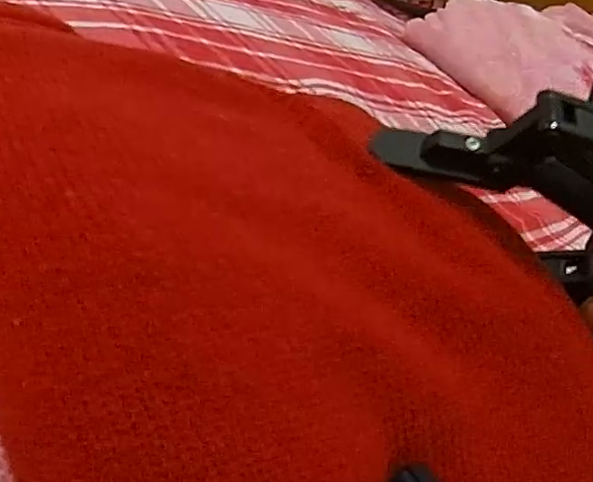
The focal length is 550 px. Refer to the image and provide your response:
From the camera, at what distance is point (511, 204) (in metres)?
0.410

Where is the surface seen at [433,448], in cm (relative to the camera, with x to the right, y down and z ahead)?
(3.6, 5.0, 12.8)

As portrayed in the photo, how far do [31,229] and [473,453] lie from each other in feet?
0.400

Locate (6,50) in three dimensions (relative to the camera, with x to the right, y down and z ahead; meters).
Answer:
(-0.085, -0.062, 0.146)

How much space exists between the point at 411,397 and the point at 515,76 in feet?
2.203

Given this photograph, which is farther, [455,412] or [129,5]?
[129,5]

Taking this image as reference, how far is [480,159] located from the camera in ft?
0.631

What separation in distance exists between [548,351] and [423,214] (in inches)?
2.49

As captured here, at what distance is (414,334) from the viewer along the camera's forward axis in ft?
0.488

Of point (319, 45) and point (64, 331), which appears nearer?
point (64, 331)

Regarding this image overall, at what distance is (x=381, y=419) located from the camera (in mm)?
124

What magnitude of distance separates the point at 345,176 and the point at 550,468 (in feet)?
0.381

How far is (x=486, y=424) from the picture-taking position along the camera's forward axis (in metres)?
0.139

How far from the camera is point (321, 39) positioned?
1.727 ft

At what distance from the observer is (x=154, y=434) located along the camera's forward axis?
0.092 m

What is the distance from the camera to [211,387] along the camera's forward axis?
3.93 inches

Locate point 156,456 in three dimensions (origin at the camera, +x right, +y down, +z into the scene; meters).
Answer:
(-0.024, 0.038, 0.090)

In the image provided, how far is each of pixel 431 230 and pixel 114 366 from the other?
0.124 m

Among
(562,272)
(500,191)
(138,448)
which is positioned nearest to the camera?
(138,448)

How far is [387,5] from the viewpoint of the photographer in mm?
943

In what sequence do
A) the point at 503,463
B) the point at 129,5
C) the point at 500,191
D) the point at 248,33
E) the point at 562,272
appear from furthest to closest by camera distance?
1. the point at 248,33
2. the point at 129,5
3. the point at 562,272
4. the point at 500,191
5. the point at 503,463

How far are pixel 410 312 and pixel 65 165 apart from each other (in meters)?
0.100

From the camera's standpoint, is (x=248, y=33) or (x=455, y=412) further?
(x=248, y=33)
